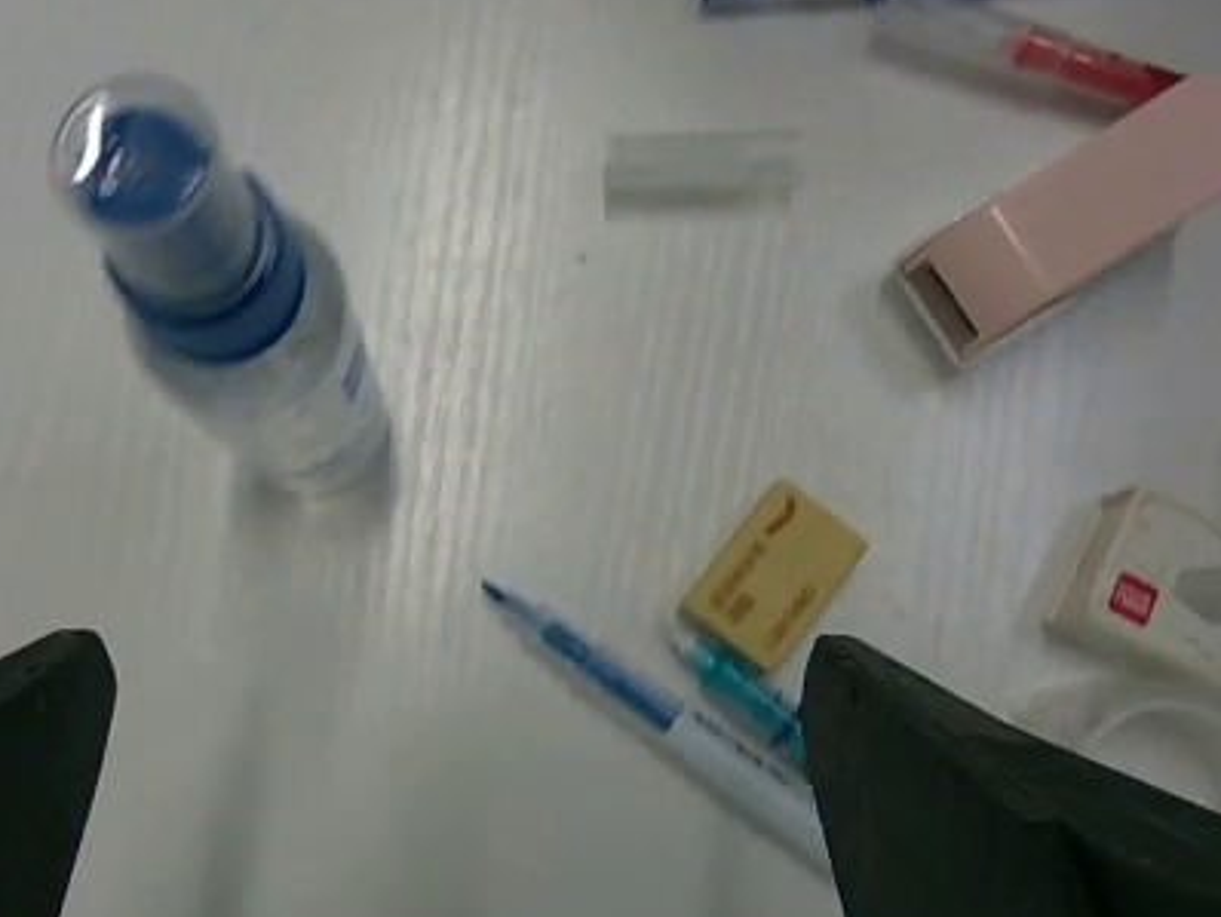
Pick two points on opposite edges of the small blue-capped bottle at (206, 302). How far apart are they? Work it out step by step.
Physical size ~ 2.5 cm
Endpoints: (145, 356), (297, 222)
Apparent size = sqrt((297 - 145)**2 + (356 - 222)**2) = 203 px
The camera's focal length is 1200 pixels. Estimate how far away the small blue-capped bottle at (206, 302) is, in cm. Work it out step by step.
Depth = focal length * physical size / apparent size = 1200 * 2.5 / 203 = 14.8 cm
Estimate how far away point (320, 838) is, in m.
0.232
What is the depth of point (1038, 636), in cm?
24.0
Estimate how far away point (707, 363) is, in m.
0.246
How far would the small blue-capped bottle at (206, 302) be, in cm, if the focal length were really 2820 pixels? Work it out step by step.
Depth = focal length * physical size / apparent size = 2820 * 2.5 / 203 = 34.7 cm
